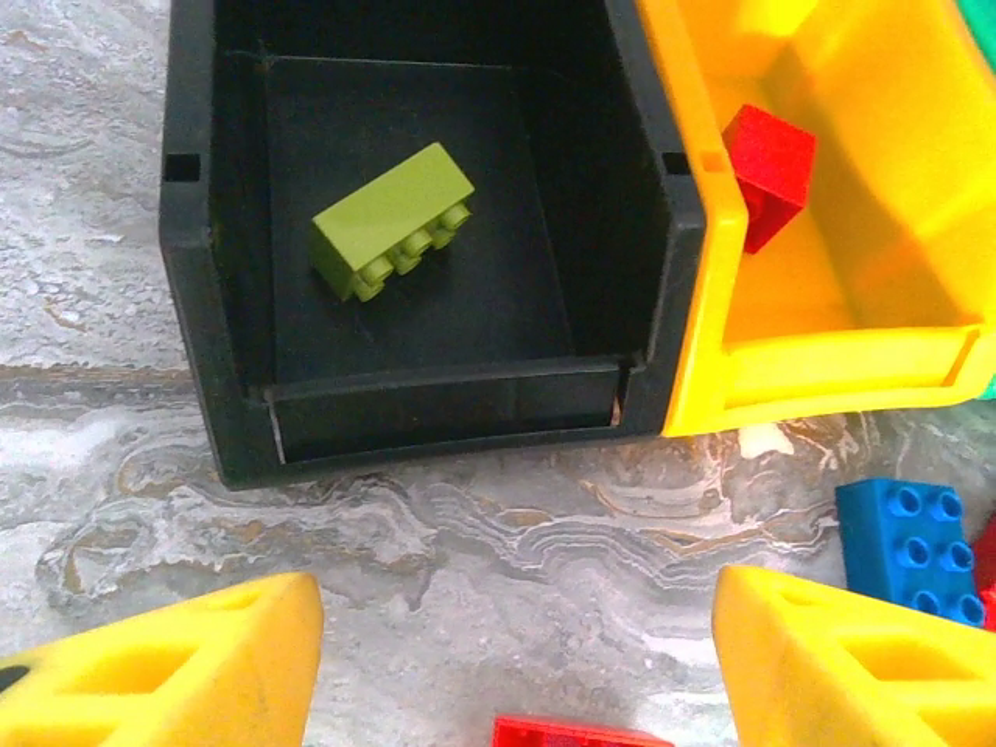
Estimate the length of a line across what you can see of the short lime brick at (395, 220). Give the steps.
True size: about 5.4 cm
Edges: (321, 273), (462, 173)
Apparent size = sqrt((462 - 321)^2 + (273 - 173)^2) = 173 px
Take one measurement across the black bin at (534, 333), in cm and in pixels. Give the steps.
True size: about 11.8 cm
Edges: (162, 243), (701, 243)
Apparent size = 701 - 162 = 539 px
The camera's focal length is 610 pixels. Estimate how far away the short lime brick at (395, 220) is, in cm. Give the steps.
Depth = focal length * true size / apparent size = 610 * 5.4 / 173 = 19.0 cm
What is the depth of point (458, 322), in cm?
20.9
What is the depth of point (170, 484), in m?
0.174
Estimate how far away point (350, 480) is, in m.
0.185
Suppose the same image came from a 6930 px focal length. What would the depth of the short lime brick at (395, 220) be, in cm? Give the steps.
Depth = focal length * true size / apparent size = 6930 * 5.4 / 173 = 216.3 cm
